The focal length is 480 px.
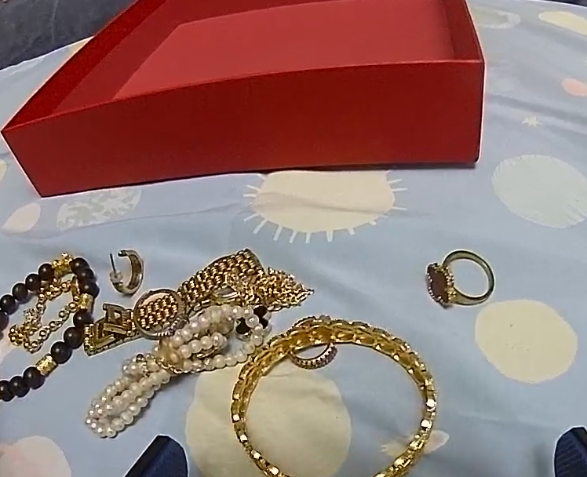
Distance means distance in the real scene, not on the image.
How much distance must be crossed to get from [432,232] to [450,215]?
13 mm

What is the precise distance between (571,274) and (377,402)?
0.086 metres

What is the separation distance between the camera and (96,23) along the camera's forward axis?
87.2 cm

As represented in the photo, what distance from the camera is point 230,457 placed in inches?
5.19

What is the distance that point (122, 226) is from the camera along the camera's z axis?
0.712ft

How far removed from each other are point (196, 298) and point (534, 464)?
12.7 centimetres

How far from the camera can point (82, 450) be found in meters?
0.142

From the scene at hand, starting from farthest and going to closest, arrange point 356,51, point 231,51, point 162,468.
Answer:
point 231,51 > point 356,51 > point 162,468

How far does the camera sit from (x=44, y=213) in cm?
24.5

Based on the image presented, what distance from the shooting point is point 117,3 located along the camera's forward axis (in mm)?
844

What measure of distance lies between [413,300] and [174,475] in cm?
9.6

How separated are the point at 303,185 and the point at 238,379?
0.316 feet

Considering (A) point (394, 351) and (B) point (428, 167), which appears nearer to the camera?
(A) point (394, 351)

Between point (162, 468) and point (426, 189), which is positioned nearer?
point (162, 468)

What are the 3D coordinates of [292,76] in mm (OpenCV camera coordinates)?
(-2, -64, 183)

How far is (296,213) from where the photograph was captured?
190 mm

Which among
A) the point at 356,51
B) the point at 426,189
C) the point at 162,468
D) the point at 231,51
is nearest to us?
the point at 162,468

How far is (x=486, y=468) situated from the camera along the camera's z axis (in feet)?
0.374

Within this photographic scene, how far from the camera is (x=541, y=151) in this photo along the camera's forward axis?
203 millimetres

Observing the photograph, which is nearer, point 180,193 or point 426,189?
point 426,189

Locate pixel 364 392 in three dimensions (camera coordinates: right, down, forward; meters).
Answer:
(0.021, 0.046, 0.139)

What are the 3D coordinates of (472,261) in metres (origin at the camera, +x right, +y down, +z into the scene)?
(0.064, 0.008, 0.166)

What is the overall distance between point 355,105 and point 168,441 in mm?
141
